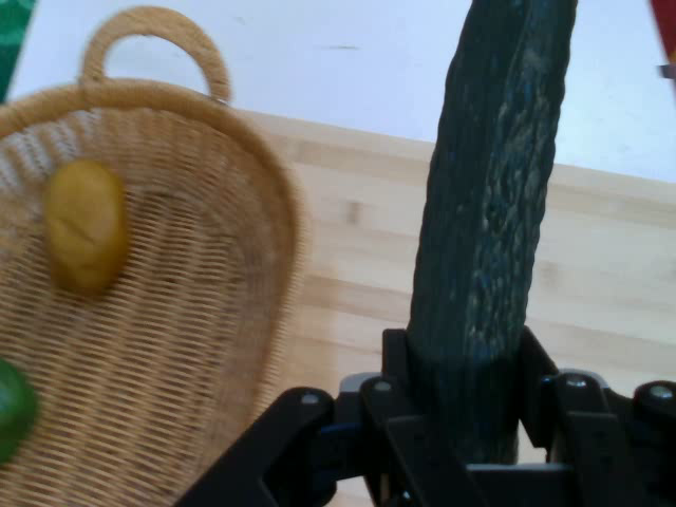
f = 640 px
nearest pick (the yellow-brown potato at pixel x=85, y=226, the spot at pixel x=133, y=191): yellow-brown potato at pixel x=85, y=226
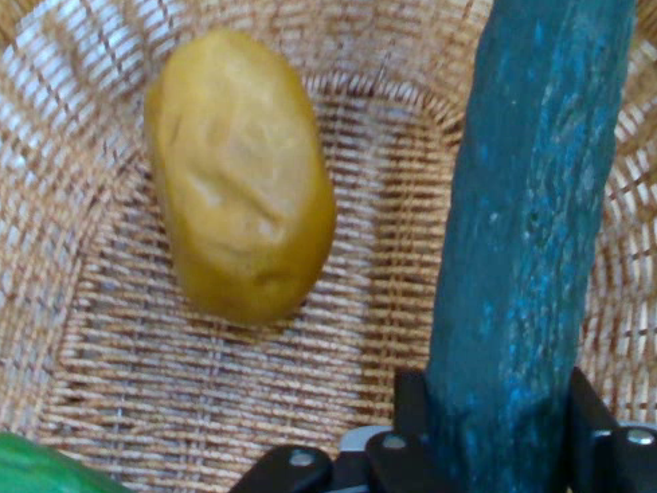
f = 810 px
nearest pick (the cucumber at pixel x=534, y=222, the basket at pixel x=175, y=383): cucumber
